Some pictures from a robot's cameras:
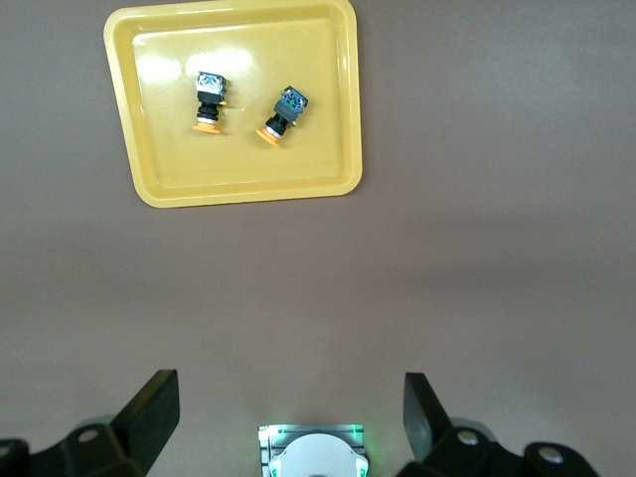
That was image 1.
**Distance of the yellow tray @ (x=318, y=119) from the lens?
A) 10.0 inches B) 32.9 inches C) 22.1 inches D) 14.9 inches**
C)

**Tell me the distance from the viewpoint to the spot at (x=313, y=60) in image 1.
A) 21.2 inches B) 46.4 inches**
A)

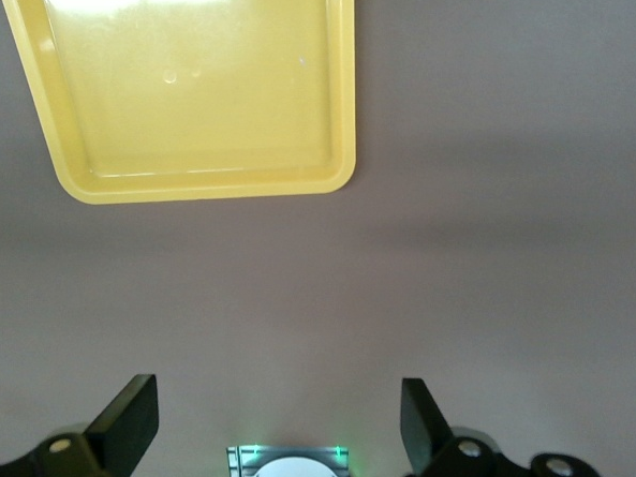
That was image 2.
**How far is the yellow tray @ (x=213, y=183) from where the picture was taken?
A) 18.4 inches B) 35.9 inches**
A)

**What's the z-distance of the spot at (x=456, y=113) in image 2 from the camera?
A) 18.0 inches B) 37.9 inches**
A)

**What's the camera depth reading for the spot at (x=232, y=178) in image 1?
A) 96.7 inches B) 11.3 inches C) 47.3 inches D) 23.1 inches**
D)

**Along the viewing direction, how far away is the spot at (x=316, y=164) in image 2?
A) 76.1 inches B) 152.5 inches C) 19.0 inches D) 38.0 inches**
C)

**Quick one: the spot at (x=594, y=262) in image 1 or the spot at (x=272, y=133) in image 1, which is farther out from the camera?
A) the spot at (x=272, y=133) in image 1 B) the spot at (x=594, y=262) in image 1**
B)

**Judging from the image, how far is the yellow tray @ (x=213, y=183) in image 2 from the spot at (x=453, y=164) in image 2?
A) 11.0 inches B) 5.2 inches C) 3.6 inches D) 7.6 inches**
A)

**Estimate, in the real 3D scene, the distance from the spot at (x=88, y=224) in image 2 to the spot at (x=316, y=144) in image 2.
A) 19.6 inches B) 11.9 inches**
B)

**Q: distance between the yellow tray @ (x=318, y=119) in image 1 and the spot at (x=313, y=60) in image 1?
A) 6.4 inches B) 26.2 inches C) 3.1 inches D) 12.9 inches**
C)

